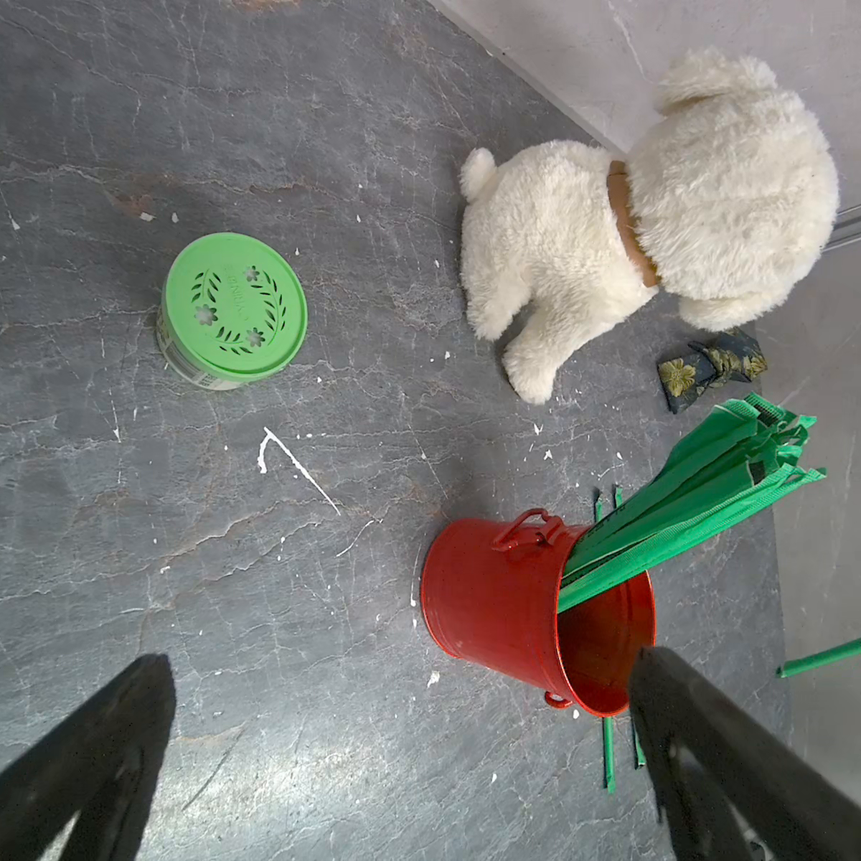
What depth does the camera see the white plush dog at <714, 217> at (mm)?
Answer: 280 millimeters
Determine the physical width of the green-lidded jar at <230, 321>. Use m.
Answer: 0.068 meters
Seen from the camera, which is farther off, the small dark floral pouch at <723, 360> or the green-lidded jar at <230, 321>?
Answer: the small dark floral pouch
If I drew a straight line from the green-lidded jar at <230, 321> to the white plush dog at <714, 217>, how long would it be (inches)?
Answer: 10.8 inches
